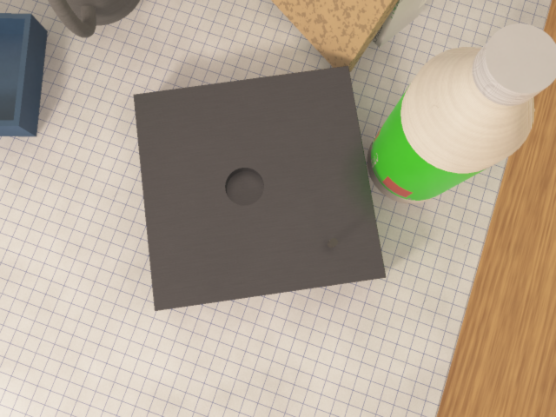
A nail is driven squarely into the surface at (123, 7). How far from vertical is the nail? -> 85 degrees.
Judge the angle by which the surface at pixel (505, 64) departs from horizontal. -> 0 degrees.
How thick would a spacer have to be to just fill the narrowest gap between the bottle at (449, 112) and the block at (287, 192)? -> 0.3 inches.
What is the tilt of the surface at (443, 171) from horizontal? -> 90 degrees.
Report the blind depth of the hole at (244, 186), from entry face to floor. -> 0.4 inches.
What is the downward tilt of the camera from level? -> 81 degrees.
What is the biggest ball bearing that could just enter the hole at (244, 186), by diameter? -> 1.0 inches.
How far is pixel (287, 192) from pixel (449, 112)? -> 5.0 inches.
